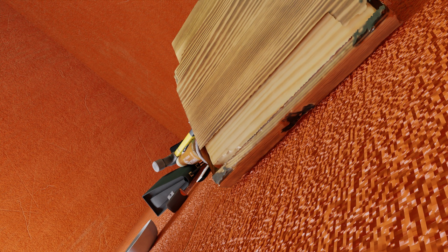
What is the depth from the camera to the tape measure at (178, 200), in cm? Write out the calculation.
Edge pixels: (184, 191), (169, 210)
Real size across the line of sight ≈ 6.1 cm
Apparent size = √((184 − 169)² + (210 − 191)²) = 24 px
Focal length ≈ 320 px
Distance from the camera = focal length × real size ÷ apparent size = 320 × 6.1 ÷ 24 = 81.3 cm
